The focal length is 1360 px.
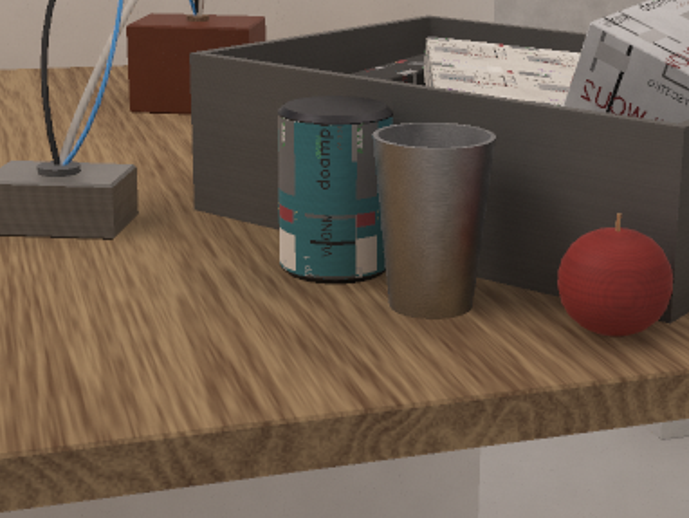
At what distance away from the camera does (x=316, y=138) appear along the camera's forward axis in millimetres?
846

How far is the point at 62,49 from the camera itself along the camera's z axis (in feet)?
5.409

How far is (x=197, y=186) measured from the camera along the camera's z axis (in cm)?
103.9

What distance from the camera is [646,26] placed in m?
0.912

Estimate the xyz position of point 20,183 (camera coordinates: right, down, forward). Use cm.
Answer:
(-22.5, -5.3, 96.6)

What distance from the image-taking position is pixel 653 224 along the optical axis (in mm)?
797

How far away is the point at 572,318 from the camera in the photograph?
78.3cm

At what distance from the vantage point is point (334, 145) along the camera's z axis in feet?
2.775

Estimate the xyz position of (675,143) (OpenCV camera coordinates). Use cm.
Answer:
(19.2, -6.7, 77.5)

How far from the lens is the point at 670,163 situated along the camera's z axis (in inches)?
30.73

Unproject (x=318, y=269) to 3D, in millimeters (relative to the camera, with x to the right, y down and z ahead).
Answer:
(-16, 7, 872)

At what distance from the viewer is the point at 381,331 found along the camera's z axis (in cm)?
79.6
